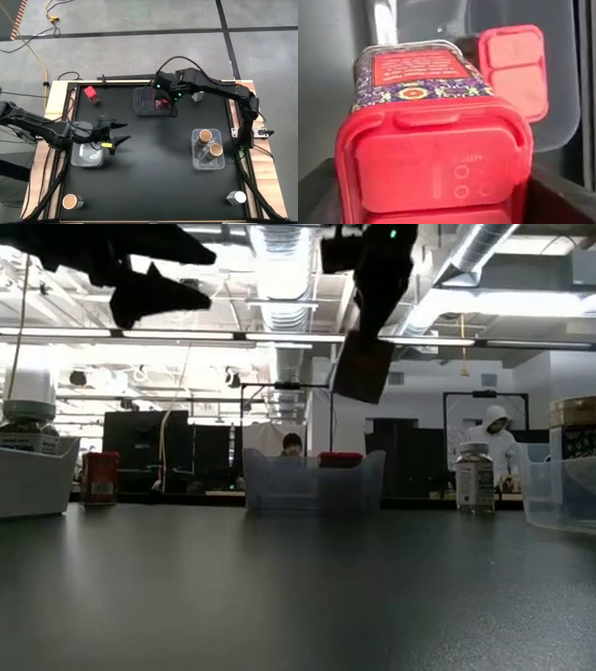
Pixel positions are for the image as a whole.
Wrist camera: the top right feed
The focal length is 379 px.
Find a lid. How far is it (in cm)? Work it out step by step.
Location: (350, 215)
Opposite edges: (343, 214), (523, 202)
Size in the image = √((523 − 343)² + (214 − 202)²) = 180 px
Real size ≈ 4.2 cm
Distance = focal length × real size / size in the image = 379 × 4.2 / 180 = 8.8 cm
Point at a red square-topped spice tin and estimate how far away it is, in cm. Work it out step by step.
Location: (433, 204)
Opposite edges: (339, 180), (526, 180)
Size in the image = 526 − 339 = 187 px
Real size ≈ 4.2 cm
Distance = focal length × real size / size in the image = 379 × 4.2 / 187 = 8.5 cm
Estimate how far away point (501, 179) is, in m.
0.084
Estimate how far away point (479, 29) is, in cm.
33.6
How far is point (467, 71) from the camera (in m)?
0.107
